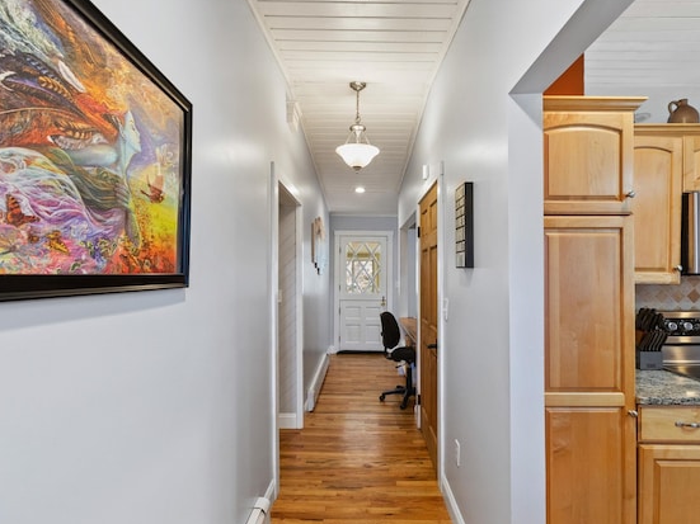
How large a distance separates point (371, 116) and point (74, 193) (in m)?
2.80

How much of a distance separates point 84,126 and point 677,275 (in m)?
2.49

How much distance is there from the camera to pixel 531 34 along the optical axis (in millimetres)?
1222

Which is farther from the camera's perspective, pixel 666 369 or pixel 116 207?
pixel 666 369

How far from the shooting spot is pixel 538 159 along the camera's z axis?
141 centimetres

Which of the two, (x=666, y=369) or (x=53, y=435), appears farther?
(x=666, y=369)

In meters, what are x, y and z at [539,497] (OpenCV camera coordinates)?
(0.64, 0.80, 1.40)

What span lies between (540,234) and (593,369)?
627 mm

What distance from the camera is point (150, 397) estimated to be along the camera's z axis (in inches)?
39.9

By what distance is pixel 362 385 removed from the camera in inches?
194

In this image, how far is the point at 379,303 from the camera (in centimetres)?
728

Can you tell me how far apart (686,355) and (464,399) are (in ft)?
4.27

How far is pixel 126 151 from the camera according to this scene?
88 centimetres

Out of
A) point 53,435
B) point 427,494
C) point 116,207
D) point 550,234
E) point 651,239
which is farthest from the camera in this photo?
point 427,494

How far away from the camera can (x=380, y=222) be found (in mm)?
7463

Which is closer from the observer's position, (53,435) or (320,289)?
(53,435)

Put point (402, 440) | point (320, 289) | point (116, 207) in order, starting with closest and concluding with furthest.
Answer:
point (116, 207), point (402, 440), point (320, 289)

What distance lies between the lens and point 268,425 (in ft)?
7.50

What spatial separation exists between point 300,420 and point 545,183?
273cm

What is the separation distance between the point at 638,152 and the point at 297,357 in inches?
105

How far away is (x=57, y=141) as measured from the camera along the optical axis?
0.68 metres

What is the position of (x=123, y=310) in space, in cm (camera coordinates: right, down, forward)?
(-50, 11, 89)

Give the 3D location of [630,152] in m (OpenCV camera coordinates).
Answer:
(1.11, -0.43, 1.63)
